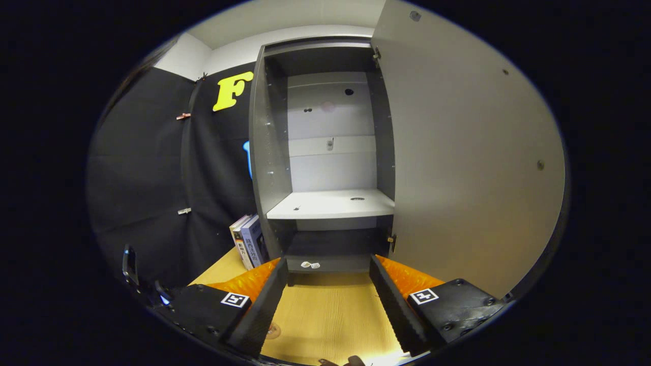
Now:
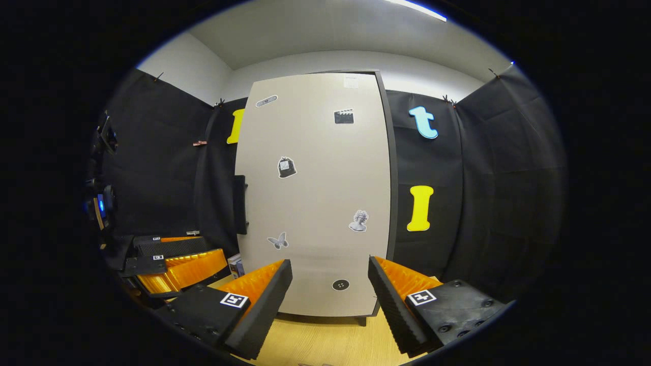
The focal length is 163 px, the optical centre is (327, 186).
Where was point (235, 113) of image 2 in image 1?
[220, 82]
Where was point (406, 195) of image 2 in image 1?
hidden
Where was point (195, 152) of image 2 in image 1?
[179, 125]
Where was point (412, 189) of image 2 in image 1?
hidden
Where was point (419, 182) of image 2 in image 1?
hidden
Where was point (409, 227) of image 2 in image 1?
hidden
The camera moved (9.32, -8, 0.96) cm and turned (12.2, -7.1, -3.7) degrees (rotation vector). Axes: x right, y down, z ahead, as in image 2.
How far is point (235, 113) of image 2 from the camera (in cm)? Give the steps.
Match in image 1: (220, 82)
Lens distortion: too large to triangulate
Estimated depth ≈ 100.6 cm
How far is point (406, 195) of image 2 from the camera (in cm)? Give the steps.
Match in image 1: hidden, so can't triangulate
Estimated depth ≈ 88.5 cm
